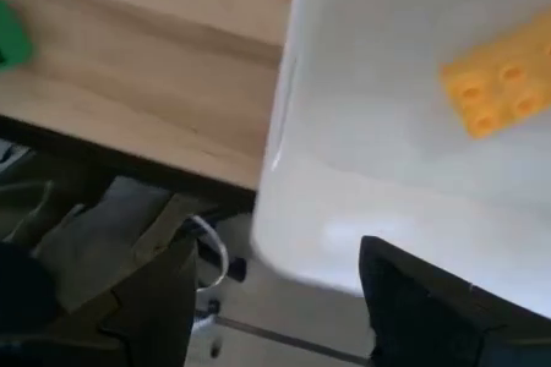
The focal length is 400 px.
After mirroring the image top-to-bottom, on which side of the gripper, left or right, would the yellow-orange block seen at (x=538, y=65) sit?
Right.

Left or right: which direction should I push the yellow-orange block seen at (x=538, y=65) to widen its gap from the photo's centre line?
Right.

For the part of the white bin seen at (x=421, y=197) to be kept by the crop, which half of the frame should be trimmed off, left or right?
Left.

